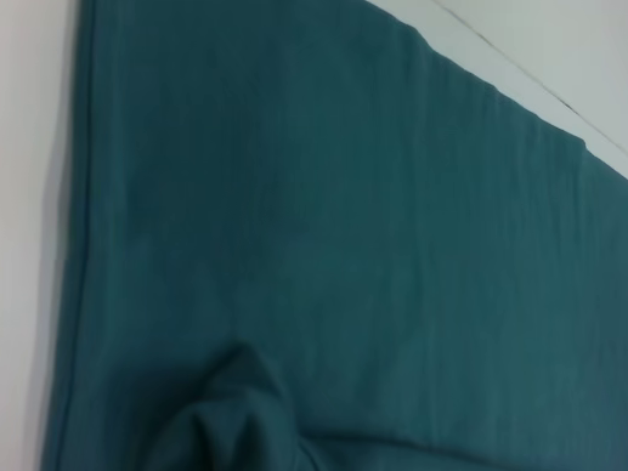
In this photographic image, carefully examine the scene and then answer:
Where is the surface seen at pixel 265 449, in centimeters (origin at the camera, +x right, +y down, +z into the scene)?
(-1.7, 7.3, 25.1)

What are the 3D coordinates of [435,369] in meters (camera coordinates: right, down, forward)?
(0.056, 0.062, 0.345)

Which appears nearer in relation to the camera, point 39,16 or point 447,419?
point 39,16

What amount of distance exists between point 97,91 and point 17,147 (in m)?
0.037

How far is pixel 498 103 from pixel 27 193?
0.320 metres

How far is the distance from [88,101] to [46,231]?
0.161ft

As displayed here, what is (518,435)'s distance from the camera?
15.15 inches

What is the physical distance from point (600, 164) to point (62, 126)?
436mm

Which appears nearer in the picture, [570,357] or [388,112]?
[388,112]

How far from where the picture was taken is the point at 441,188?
1.274 ft

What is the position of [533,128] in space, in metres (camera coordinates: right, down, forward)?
(0.142, -0.070, 0.490)

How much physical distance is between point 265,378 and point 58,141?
0.106m

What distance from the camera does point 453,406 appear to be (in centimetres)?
34.8

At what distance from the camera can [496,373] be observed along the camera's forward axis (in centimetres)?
38.3

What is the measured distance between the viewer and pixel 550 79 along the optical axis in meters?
0.533

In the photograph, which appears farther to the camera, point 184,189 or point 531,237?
point 531,237

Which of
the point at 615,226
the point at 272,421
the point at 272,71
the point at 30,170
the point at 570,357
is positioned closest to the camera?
the point at 30,170

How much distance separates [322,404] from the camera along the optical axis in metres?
0.278

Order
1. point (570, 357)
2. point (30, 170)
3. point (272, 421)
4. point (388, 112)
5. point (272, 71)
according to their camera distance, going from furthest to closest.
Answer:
point (570, 357)
point (388, 112)
point (272, 71)
point (272, 421)
point (30, 170)

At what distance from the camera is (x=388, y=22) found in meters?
0.390

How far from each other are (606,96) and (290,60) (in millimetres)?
377

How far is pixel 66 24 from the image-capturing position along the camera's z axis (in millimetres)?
245

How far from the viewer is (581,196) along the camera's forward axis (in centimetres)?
51.7
